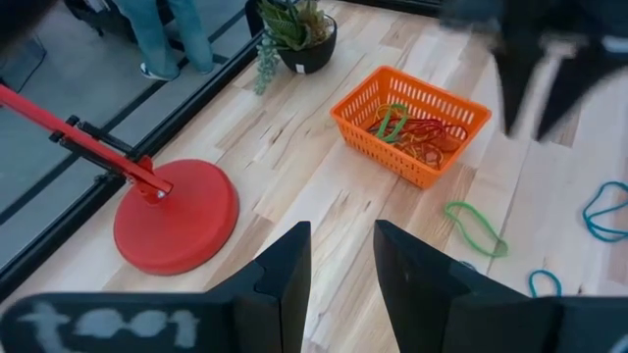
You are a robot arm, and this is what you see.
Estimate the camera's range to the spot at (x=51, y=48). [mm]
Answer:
2396
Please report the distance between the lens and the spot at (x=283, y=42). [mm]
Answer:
464
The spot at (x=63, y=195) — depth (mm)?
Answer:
1572
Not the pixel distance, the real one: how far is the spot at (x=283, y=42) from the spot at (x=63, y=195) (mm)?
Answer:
1668
